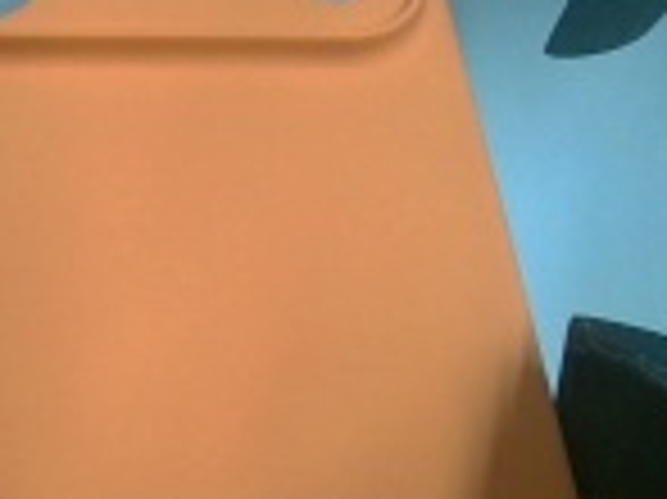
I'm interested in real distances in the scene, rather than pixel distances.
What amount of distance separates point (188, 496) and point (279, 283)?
0.85 inches

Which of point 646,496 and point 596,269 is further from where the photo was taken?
point 596,269

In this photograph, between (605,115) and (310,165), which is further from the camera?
(605,115)

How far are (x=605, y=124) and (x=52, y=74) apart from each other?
0.174m

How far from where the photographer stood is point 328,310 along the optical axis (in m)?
0.089

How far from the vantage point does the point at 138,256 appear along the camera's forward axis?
86 mm

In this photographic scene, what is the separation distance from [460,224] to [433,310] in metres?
0.010

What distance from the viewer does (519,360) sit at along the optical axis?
0.092 metres

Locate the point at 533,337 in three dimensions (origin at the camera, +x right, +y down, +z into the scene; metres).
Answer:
(0.017, 0.008, 0.094)

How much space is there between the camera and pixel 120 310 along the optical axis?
8.3 cm

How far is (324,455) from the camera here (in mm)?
81

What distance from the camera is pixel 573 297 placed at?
0.216 m

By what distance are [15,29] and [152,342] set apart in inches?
1.43

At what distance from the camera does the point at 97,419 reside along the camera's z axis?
77 mm

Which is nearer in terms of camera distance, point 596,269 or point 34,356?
point 34,356

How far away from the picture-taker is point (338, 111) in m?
0.101

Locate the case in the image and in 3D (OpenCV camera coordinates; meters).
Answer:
[197,328], at (-0.012, 0.007, 0.084)

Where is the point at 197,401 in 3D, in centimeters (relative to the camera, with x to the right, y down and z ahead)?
(-1.1, 1.3, 8.0)
